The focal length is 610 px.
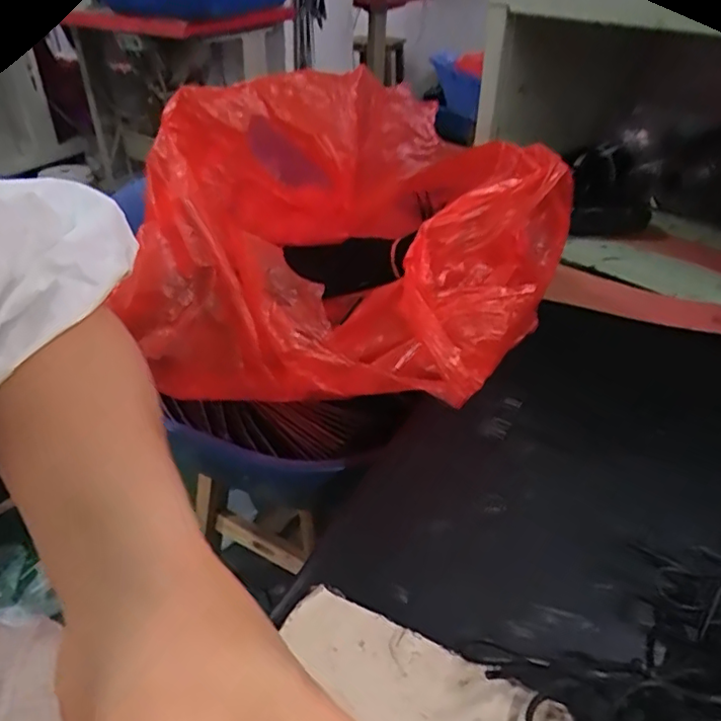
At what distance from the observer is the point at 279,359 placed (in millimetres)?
379

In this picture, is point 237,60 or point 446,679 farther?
point 237,60

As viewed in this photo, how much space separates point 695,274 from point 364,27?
240.4 centimetres

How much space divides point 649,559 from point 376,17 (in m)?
2.704

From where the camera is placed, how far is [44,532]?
0.230 metres

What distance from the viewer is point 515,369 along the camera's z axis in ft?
1.481

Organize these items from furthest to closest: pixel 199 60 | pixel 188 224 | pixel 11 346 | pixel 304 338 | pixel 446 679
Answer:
pixel 199 60, pixel 188 224, pixel 304 338, pixel 11 346, pixel 446 679

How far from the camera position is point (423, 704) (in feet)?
0.748

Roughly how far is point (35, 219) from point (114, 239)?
37mm

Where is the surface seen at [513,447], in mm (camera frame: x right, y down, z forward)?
(96, 54, 383)

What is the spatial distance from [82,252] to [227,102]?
23.4 cm

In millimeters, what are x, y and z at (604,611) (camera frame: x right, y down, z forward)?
(116, 119, 292)

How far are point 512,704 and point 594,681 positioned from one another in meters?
0.031

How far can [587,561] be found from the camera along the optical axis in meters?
0.313

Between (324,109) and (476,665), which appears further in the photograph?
(324,109)

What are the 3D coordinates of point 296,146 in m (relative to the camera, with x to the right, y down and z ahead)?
(-0.055, -0.183, 0.526)

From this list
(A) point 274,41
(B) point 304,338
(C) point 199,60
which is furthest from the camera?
(C) point 199,60

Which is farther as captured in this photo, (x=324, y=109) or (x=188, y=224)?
(x=324, y=109)

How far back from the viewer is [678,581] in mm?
296

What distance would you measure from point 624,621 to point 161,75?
236.8 cm

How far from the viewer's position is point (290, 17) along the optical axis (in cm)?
208.8

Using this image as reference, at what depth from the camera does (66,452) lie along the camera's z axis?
234 mm

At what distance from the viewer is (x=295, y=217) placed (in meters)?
0.562
